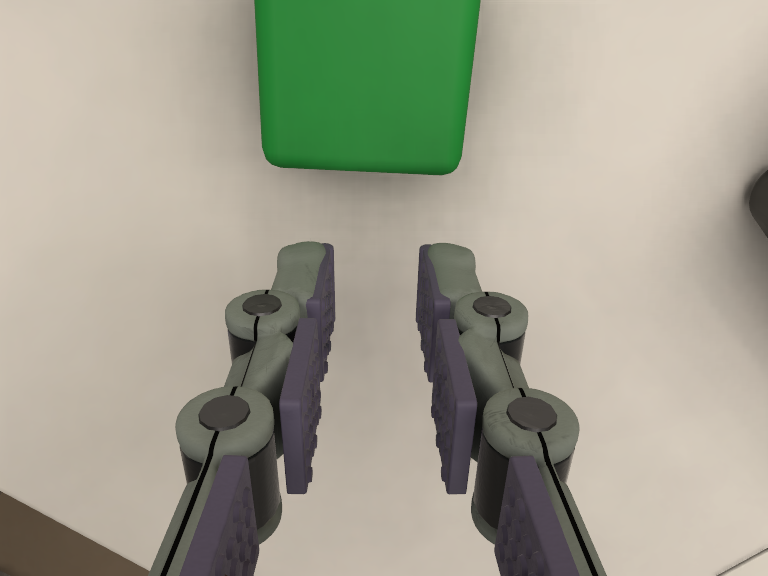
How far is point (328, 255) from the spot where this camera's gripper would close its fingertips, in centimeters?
2.0

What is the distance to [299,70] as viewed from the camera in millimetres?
137

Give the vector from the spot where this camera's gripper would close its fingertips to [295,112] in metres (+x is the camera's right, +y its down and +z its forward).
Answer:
(-0.019, -0.049, 0.002)

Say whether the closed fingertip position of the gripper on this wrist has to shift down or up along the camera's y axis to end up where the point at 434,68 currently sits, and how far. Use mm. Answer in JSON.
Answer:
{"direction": "up", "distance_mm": 57}

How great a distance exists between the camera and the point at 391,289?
0.207 m

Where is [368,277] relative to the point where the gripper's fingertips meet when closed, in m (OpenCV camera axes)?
(-0.004, -0.011, 0.065)

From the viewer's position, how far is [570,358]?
0.223 meters

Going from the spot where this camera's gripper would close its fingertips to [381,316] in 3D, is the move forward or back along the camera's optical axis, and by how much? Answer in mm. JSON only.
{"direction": "forward", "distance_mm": 73}

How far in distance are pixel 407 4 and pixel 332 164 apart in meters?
0.040

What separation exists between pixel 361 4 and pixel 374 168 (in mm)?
37

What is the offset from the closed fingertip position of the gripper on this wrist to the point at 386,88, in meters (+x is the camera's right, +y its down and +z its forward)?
(0.002, -0.053, -0.001)

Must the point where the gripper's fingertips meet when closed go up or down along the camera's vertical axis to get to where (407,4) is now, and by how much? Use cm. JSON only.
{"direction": "up", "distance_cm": 6.8}

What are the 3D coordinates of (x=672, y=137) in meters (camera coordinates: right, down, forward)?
(0.086, -0.045, 0.181)

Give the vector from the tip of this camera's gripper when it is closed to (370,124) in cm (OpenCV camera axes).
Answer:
(-0.1, -4.6, 0.3)

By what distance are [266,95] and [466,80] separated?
0.152 feet

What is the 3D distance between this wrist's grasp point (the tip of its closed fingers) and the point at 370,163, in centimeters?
3.9

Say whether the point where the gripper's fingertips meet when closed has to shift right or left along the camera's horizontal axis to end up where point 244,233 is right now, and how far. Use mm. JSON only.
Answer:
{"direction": "left", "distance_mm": 43}

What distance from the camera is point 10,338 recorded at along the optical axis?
0.217m

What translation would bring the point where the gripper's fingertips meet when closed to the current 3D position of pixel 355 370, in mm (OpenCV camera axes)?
(-9, 23, 85)

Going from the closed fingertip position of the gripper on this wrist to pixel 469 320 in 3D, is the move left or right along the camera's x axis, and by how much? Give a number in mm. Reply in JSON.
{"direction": "right", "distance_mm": 19}
